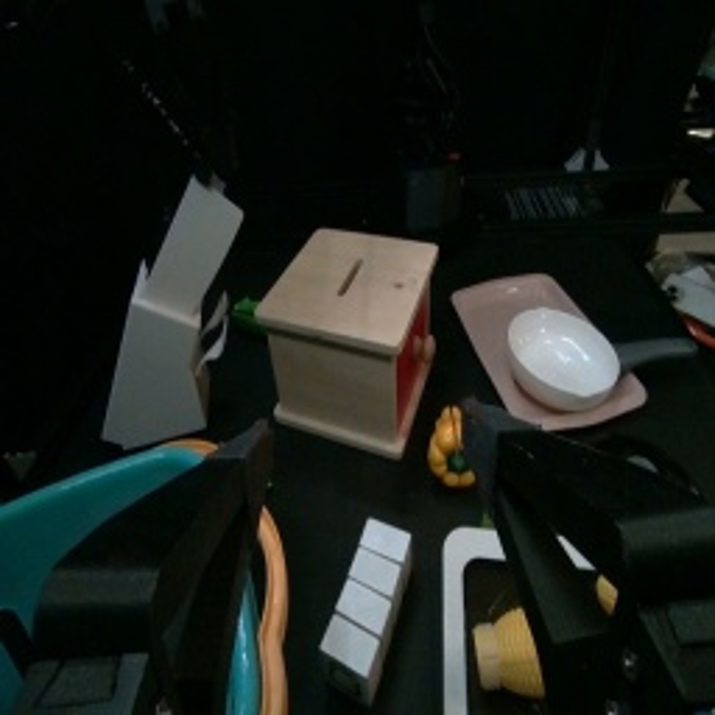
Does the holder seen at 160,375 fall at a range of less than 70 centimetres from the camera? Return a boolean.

true

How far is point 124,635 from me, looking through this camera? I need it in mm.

Maybe 69 millimetres.

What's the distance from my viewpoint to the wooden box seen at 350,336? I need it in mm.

It's 352 millimetres away.

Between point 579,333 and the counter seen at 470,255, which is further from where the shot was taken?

The farther one is the counter seen at 470,255.

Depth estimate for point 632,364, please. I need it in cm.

I'd say 41.7 centimetres.

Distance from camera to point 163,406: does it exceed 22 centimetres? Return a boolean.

true

